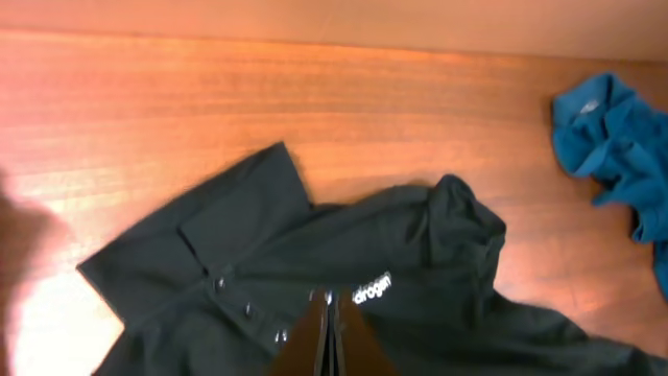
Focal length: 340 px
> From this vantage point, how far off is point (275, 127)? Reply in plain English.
Depth: 37.3 cm.
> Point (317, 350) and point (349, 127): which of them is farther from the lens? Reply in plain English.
Point (349, 127), it's more distant.
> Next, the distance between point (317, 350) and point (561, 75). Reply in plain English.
Roughly 64.3 cm.
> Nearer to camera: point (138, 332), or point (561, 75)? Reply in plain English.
Point (138, 332) is nearer.
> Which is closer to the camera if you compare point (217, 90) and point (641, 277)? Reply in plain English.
Point (217, 90) is nearer.
